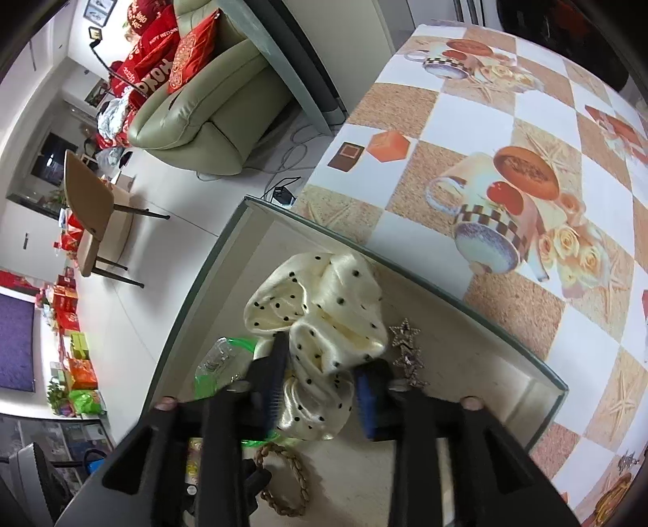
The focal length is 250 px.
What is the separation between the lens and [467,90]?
137mm

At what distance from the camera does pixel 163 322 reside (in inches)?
42.89

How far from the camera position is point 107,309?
1.480 metres

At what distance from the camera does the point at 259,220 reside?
0.550 ft

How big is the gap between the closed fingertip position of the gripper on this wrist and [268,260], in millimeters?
74

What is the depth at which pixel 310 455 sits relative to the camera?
127mm

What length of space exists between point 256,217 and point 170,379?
5.87 inches

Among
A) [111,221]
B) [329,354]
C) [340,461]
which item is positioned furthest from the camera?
[111,221]

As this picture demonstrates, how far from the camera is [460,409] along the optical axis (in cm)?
6.4

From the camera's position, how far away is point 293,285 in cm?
11.4

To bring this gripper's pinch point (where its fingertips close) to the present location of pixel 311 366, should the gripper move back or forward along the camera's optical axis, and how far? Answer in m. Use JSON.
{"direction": "back", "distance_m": 0.035}

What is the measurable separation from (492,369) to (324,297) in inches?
3.87

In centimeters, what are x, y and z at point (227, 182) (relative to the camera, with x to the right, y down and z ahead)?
(-43.8, -45.7, 109.3)

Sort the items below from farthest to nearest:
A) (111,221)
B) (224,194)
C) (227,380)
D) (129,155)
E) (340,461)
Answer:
1. (129,155)
2. (111,221)
3. (224,194)
4. (227,380)
5. (340,461)

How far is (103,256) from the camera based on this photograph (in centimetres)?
136.9

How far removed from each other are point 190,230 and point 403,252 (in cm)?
122.9

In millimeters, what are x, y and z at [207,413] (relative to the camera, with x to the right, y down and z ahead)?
(-33, 41, 62)

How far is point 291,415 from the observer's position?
0.314ft

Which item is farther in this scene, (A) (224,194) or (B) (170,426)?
(A) (224,194)

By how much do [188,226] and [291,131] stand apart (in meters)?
0.696

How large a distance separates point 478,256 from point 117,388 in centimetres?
209.9

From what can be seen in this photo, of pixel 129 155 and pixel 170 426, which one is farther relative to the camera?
pixel 129 155

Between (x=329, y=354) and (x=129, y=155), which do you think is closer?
(x=329, y=354)

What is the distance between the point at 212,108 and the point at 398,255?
727 millimetres

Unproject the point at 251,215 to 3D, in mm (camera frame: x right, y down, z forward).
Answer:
(-44, -41, 160)

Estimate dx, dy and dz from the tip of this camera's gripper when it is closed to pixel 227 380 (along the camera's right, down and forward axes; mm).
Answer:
(-67, 39, 34)

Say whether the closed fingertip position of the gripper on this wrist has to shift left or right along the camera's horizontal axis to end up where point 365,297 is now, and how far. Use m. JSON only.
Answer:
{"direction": "right", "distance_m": 0.018}
